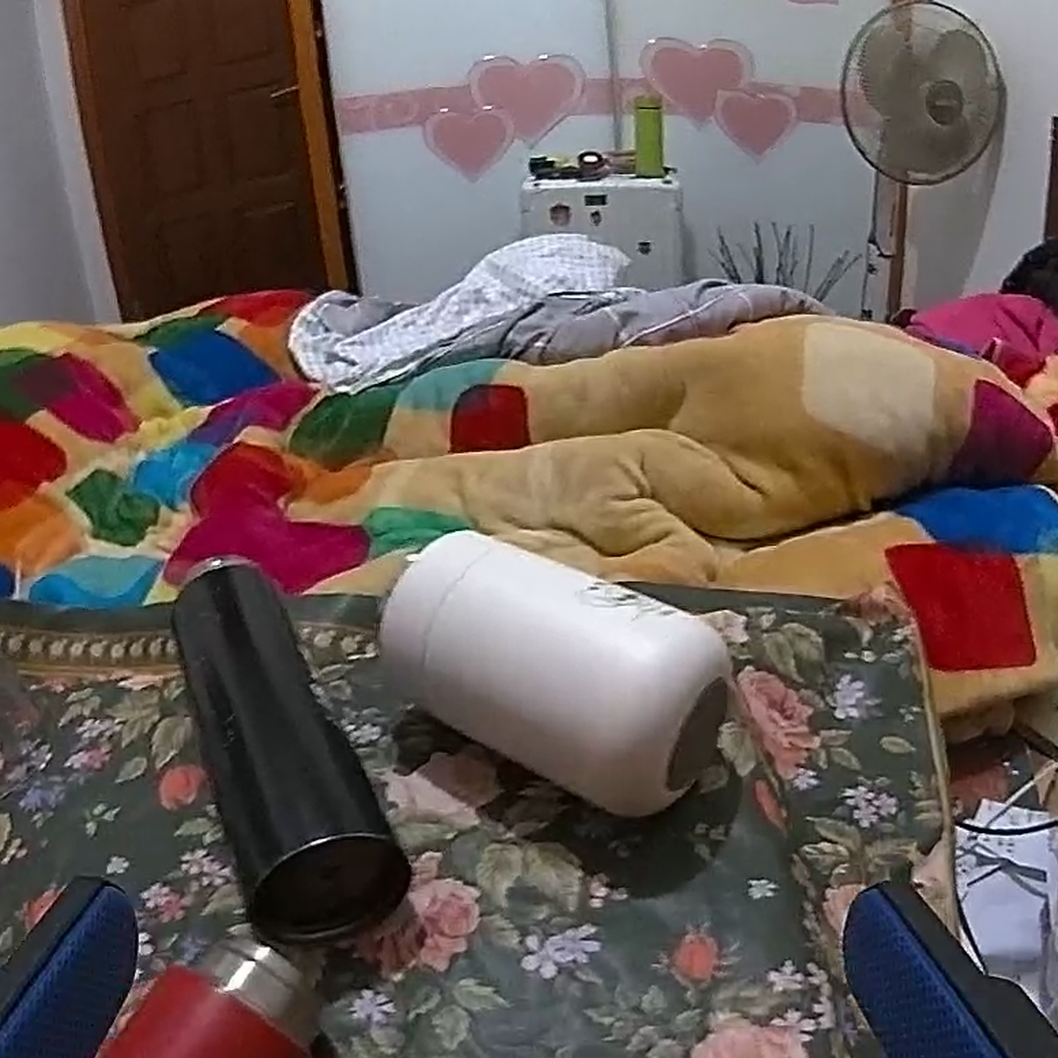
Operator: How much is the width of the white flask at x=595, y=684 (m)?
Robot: Around 0.079 meters across.
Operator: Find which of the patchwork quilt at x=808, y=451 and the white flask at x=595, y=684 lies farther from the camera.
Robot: Looks like the patchwork quilt.
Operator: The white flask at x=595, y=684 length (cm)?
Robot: close to 14.5 centimeters
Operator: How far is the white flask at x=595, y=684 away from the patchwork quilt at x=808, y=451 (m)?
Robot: 0.444 meters
